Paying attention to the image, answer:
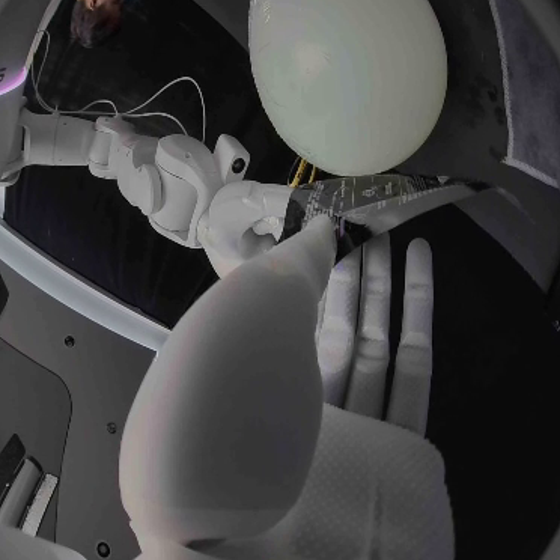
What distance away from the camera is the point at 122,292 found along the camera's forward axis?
4.330ft

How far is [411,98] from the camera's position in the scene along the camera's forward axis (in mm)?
94

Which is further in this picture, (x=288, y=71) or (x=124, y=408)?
(x=124, y=408)

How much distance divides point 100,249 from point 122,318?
1.513 feet

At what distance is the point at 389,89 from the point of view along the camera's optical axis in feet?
0.301

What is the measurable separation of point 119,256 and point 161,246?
33.9cm

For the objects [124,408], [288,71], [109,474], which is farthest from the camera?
[124,408]

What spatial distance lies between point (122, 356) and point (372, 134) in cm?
166.3

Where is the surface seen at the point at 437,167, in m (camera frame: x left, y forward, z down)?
(-0.227, 0.231, -0.132)

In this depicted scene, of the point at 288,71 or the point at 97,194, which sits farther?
the point at 97,194

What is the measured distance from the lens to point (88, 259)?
1080 millimetres

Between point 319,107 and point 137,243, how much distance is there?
143.9 centimetres

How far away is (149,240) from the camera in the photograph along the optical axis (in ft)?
3.869

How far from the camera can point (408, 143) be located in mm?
117

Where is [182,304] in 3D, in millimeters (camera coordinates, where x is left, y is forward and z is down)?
(787, 1535, 155)

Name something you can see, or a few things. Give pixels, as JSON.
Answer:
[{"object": "balloon", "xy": [348, 57]}]

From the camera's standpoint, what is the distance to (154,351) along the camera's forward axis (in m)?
1.393

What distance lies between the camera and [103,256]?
44.01 inches
